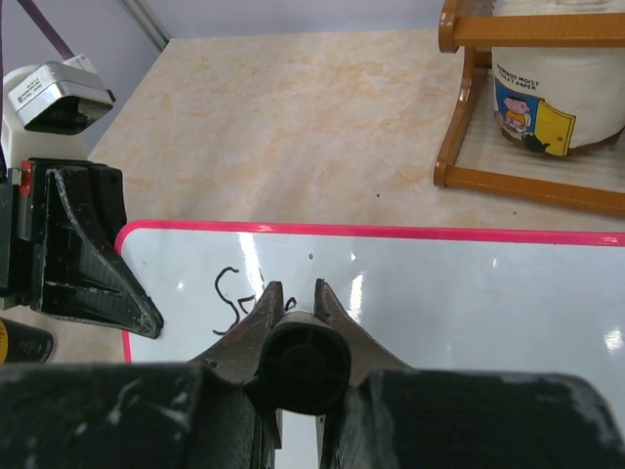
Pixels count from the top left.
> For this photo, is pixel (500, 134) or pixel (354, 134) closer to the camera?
pixel (500, 134)
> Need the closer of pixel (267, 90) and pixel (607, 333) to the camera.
pixel (607, 333)
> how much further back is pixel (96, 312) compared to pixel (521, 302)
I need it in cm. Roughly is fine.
8
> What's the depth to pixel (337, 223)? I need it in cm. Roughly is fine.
44
